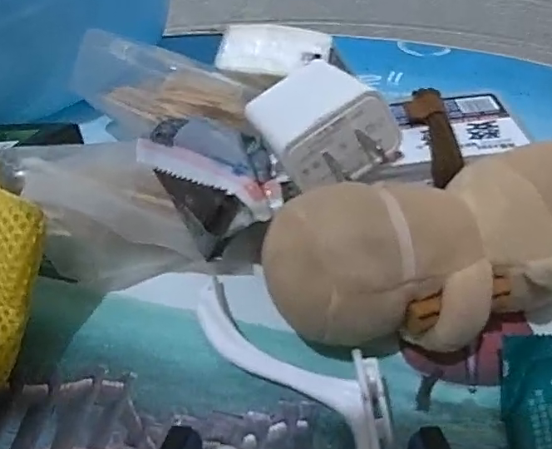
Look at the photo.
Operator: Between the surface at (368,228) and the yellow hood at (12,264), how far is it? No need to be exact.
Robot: approximately 100 mm
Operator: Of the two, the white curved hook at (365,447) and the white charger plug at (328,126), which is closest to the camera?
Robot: the white curved hook
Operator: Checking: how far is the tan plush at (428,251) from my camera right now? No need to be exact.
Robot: approximately 120 mm
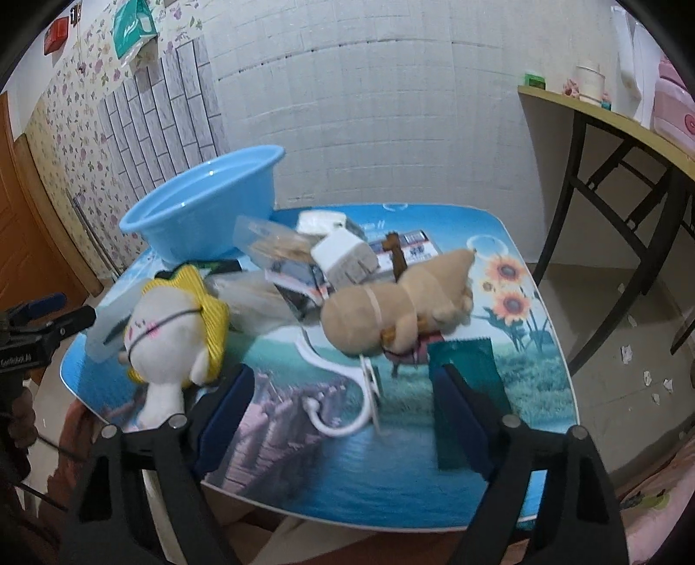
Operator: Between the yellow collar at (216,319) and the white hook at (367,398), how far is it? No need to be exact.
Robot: approximately 114 mm
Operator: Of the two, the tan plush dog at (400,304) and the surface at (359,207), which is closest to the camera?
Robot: the tan plush dog at (400,304)
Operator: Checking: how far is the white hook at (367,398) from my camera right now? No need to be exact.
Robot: approximately 155 mm
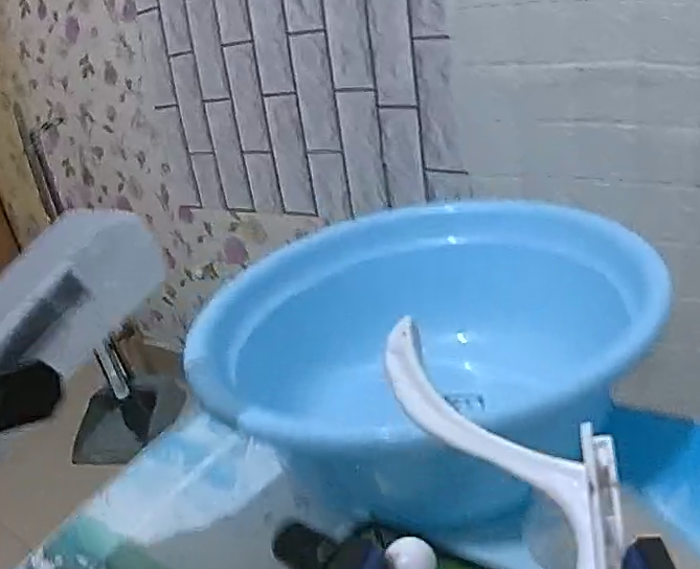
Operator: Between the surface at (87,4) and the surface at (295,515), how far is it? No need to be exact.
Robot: approximately 1208 mm
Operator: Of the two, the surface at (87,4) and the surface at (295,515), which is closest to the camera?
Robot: the surface at (295,515)
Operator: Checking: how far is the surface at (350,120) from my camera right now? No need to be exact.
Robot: approximately 918 mm
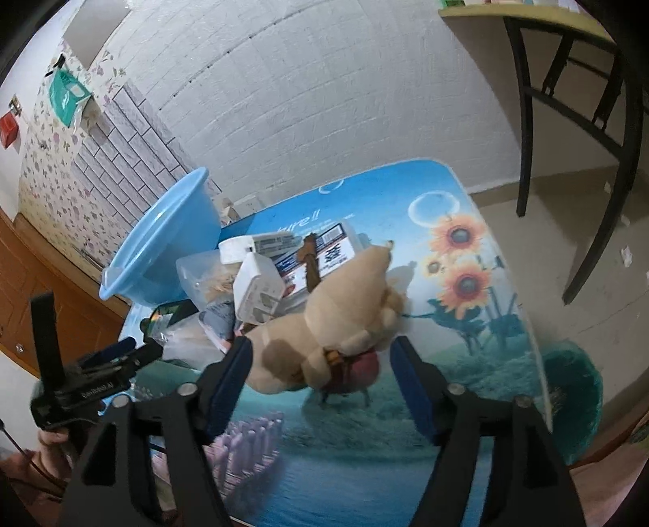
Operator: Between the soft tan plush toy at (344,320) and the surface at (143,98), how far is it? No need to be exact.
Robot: approximately 899 mm
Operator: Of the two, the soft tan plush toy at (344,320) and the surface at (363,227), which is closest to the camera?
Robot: the soft tan plush toy at (344,320)
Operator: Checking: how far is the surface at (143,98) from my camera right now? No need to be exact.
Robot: approximately 489 mm
